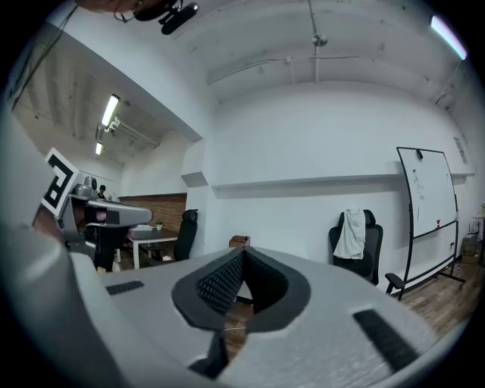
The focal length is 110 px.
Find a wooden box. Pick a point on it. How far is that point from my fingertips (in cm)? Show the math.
Where the fingertips would meet: pixel (236, 244), depth ≈ 10.7 cm
Wooden box: pixel (239, 241), depth ≈ 118.1 cm
Ahead = object depth − fingertip depth = 118.1 − 10.7 = 107.4 cm
Right of the fingertips ≈ -2.9 cm
Down from the fingertips ≈ 49.5 cm
Straight-line distance = √(ahead² + right² + down²) = √(107.4² + (-2.9)² + 49.5²) = 118.3 cm
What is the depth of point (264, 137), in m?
1.336
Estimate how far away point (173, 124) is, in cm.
124.8
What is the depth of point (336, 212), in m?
1.001
